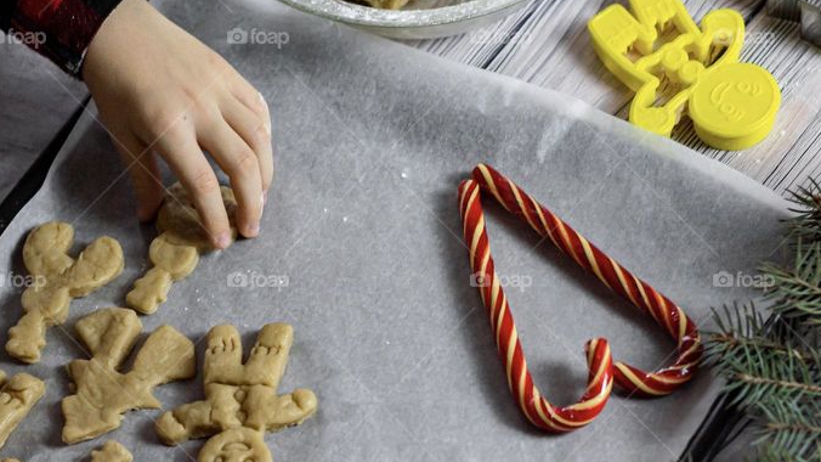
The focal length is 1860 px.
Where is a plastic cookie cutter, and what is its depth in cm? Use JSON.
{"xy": [684, 67], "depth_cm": 93.8}
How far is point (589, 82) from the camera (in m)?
0.96
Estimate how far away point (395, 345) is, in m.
0.88
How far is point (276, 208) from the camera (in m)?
0.93
